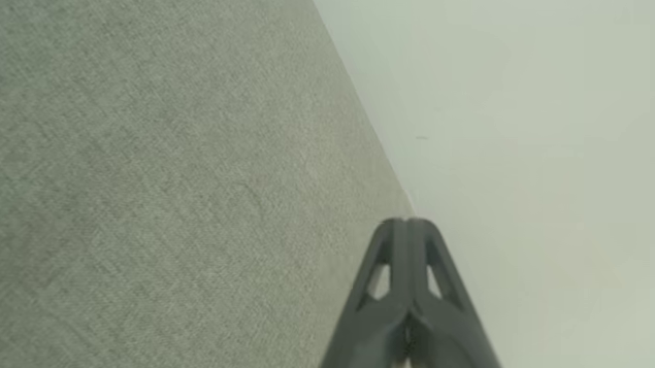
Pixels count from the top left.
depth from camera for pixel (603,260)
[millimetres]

About 705 mm from the camera.

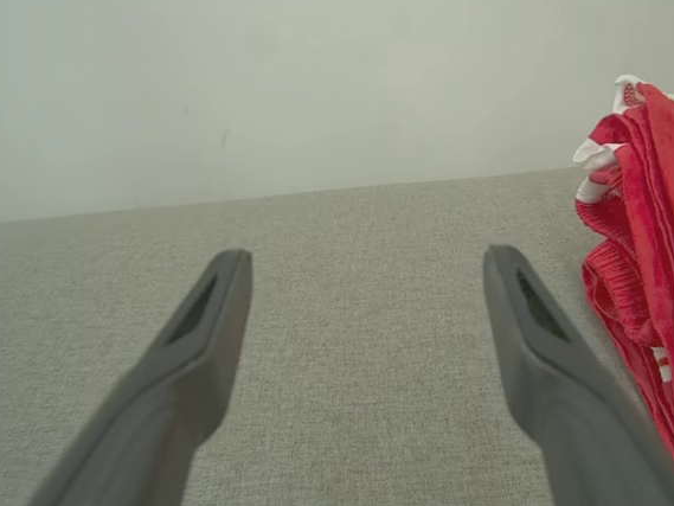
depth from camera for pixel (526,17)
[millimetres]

About 566 mm from the camera.

